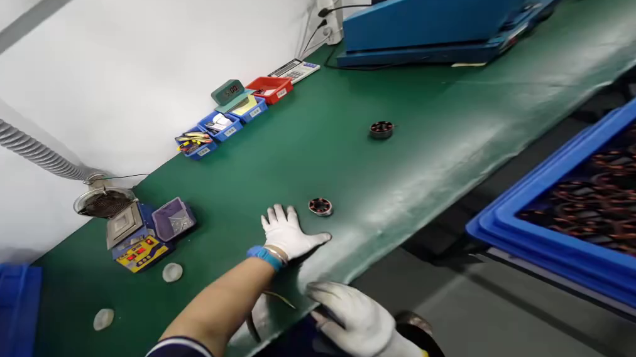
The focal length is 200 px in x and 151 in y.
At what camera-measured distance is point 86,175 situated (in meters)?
0.467

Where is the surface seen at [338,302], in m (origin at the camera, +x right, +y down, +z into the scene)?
(0.022, 0.251, 0.366)

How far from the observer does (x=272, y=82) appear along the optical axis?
0.852 m

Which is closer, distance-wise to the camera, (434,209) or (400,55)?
(434,209)

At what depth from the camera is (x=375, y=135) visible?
0.603 meters

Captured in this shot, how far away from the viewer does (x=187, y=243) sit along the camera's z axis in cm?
49.4

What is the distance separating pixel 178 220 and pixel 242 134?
0.477m

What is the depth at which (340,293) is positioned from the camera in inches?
14.89

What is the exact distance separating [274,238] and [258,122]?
0.561 meters

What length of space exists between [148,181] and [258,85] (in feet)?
2.497

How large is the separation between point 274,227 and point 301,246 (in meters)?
0.082

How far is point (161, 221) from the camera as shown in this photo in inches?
19.94

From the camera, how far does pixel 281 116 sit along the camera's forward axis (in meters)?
0.775

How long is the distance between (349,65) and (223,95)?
467 mm

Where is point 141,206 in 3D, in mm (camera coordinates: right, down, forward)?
(-549, 137, 501)

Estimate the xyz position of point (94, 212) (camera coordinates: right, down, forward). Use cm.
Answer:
(-66.3, 15.7, 41.5)

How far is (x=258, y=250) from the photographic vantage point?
0.385 m

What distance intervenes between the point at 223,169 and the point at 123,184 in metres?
0.519

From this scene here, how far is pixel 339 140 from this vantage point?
74.8 cm

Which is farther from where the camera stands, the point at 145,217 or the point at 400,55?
the point at 400,55
